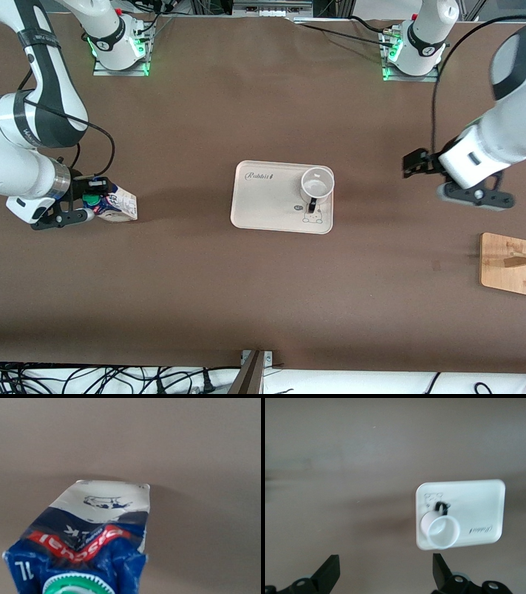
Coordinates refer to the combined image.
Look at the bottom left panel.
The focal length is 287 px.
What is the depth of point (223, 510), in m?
0.324
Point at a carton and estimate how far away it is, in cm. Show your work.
Location: (87, 567)
Edges: (11, 574), (139, 583)
Apparent size = √((139 - 11)² + (583 - 574)²) = 128 px
Actual size ≈ 5.5 cm
Depth = focal length · actual size / apparent size = 287 · 5.5 / 128 = 12.3 cm
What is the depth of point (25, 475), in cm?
33.9
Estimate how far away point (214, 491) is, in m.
0.319
